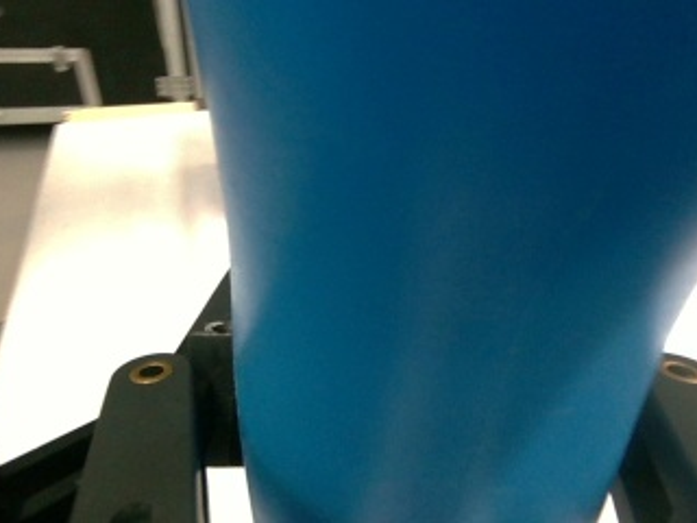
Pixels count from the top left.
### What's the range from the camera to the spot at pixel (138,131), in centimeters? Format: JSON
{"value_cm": 46}

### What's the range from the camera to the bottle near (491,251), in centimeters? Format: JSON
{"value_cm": 4}

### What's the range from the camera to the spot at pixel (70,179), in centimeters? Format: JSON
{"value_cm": 39}

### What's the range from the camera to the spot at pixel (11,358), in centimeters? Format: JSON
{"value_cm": 24}

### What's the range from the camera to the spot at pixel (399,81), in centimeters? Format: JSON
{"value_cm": 4}

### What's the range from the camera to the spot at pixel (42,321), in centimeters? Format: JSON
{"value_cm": 27}

